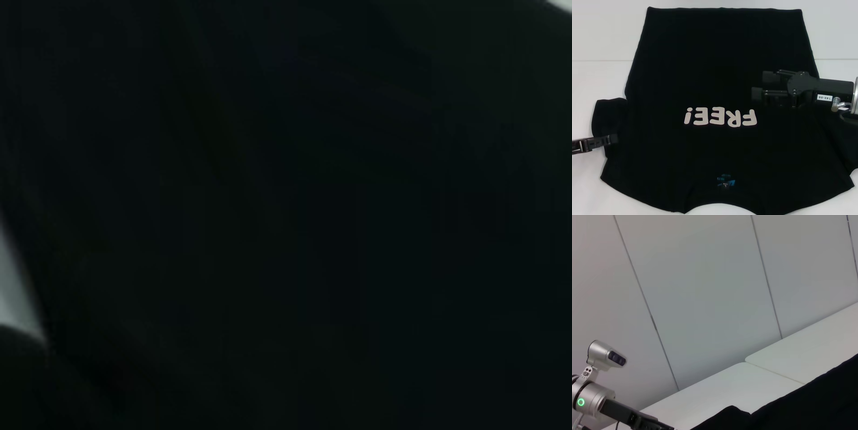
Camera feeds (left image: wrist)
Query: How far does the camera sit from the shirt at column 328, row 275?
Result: Depth: 15.7 in.
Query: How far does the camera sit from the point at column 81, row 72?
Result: Depth: 15.6 in.
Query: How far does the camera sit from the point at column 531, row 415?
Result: Depth: 16.5 in.
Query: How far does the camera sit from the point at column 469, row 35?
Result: Depth: 26.7 in.
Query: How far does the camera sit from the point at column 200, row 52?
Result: Depth: 18.1 in.
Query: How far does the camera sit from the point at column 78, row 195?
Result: Depth: 13.6 in.
